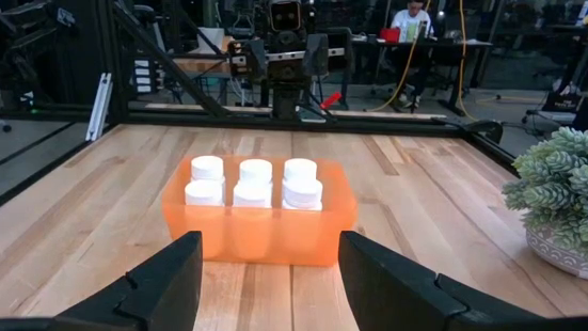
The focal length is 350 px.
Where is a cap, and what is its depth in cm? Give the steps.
Pixel: (301, 167)
Endpoints: (285, 169), (316, 169)
Span in the image = 316 - 285 = 31 px
Real span ≈ 3.2 cm
Depth = focal length × real span / span in the image = 350 × 3.2 / 31 = 36.1 cm
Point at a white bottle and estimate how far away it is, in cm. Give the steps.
Pixel: (206, 164)
Endpoints: (191, 179), (224, 179)
Span in the image = 224 - 191 = 33 px
Real span ≈ 3.3 cm
Depth = focal length × real span / span in the image = 350 × 3.3 / 33 = 35.0 cm
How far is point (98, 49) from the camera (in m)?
0.70
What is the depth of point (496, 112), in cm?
353.8
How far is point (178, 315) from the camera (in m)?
0.08
